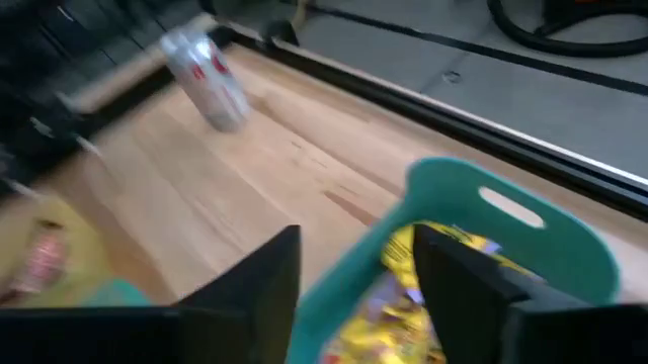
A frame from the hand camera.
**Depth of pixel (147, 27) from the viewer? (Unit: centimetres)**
266.0

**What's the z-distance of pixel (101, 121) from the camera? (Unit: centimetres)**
54.7

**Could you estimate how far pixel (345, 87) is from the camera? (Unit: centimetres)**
45.9

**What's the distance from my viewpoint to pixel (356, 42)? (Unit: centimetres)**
206.6

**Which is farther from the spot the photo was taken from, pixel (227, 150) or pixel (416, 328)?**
pixel (227, 150)

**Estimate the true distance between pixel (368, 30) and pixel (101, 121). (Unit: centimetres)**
191.7

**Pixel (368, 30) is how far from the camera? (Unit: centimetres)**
212.7

